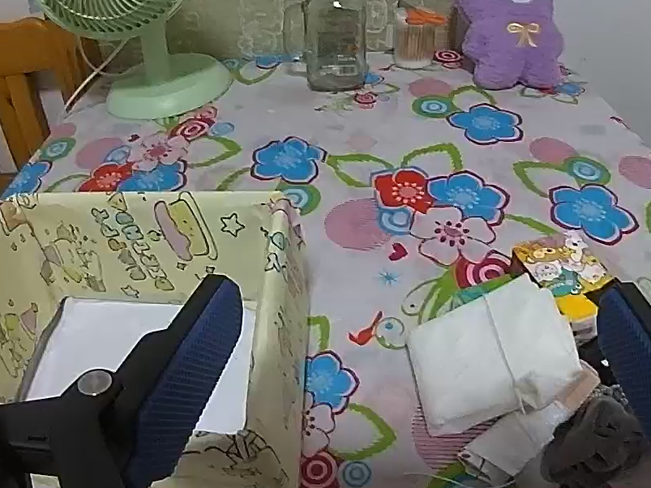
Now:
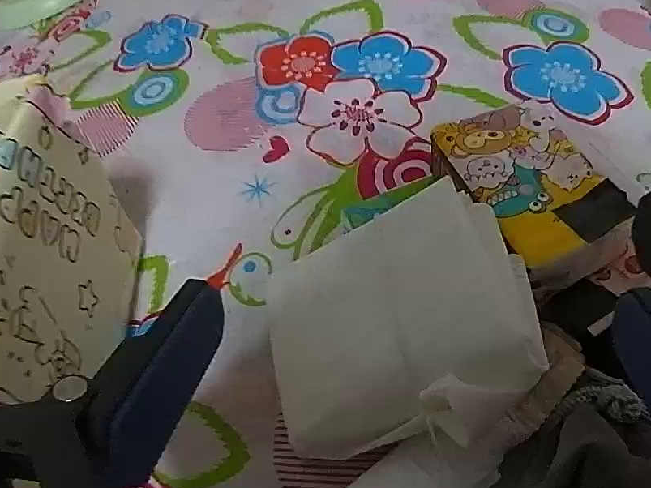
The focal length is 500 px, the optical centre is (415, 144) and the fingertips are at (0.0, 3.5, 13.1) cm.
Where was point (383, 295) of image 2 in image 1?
[494, 335]
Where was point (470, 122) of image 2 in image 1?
[535, 242]
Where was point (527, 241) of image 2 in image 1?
[569, 310]
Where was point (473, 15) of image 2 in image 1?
[527, 162]
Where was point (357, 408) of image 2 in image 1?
[478, 394]
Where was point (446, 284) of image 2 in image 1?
[530, 329]
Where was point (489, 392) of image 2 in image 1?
[554, 386]
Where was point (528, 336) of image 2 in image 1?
[573, 355]
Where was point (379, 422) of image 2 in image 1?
[491, 403]
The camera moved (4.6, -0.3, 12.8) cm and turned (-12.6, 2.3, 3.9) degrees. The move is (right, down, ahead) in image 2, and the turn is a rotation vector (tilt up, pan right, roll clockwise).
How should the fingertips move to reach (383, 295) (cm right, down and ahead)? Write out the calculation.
Match in image 1: (494, 335)
Lens distortion: too large to triangulate
Depth by eye ~ 14.6 cm
Right of the camera = (x - centre x) * depth / focal length = (383 - 415) * 14.6 / 500 = -0.9 cm
Down from the camera = (y - centre y) * depth / focal length = (295 - 144) * 14.6 / 500 = 4.4 cm
Offset = (right, down, depth) - fingertips = (-0.9, 4.4, 14.6) - (0.0, 3.5, 13.1) = (-0.9, 0.9, 1.5) cm
Would the fingertips close on that exact spot? maybe
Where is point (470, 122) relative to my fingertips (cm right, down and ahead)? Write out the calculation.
Match in image 1: (535, 242)
Lens distortion: too large to triangulate
Depth by eye ~ 20.1 cm
Right of the camera = (x - centre x) * depth / focal length = (470 - 415) * 20.1 / 500 = 2.2 cm
Down from the camera = (y - centre y) * depth / focal length = (122 - 144) * 20.1 / 500 = -0.9 cm
Offset = (right, down, depth) - fingertips = (2.2, -0.9, 20.1) - (0.0, 3.5, 13.1) = (2.2, -4.4, 7.0) cm
Would the fingertips close on that exact spot? no
